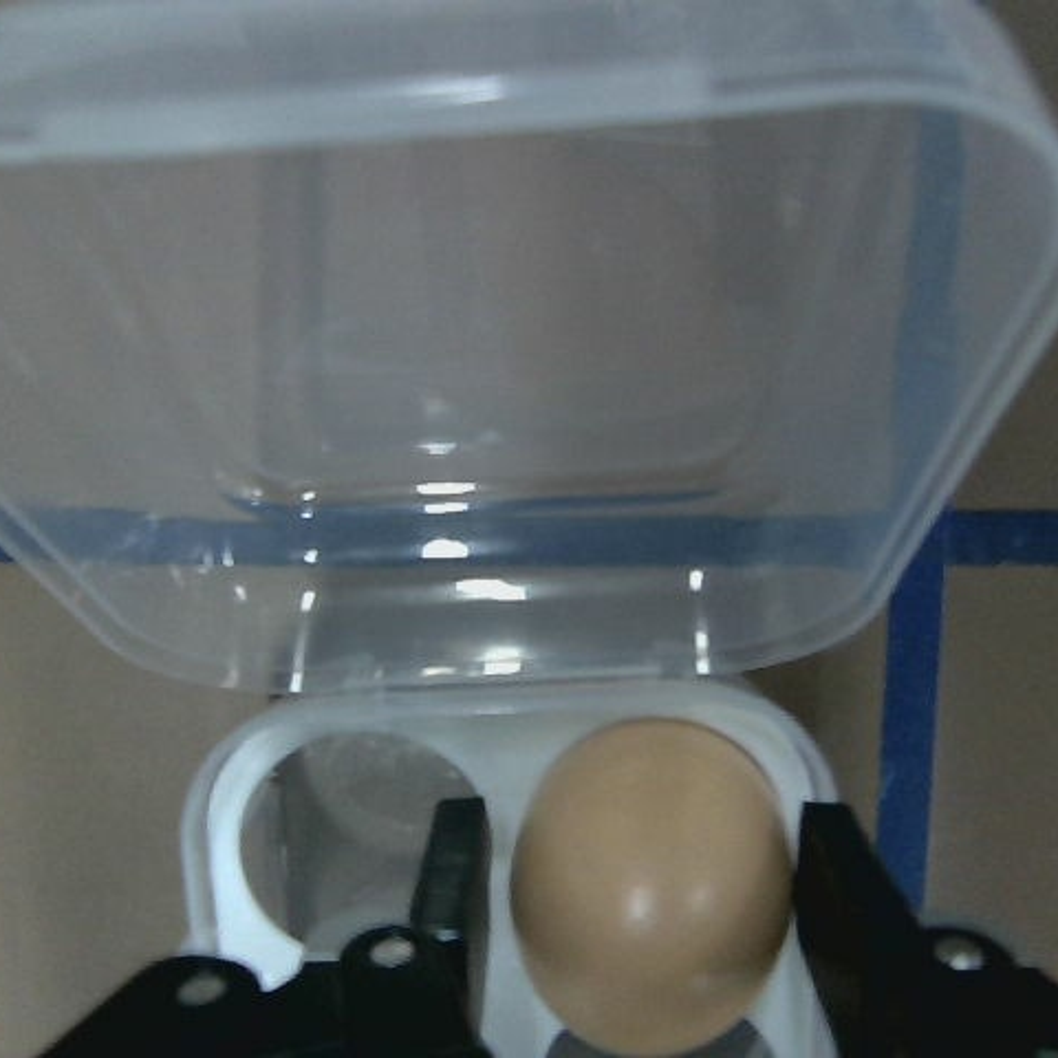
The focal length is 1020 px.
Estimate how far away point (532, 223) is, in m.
0.17
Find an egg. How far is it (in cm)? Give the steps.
Pixel: (651, 880)
Edges: (512, 888), (790, 888)
Apparent size = 790 - 512 = 278 px
Physical size ≈ 3.9 cm
Depth = focal length × physical size / apparent size = 1020 × 3.9 / 278 = 14.3 cm
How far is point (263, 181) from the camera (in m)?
0.17
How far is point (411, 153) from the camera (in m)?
0.17
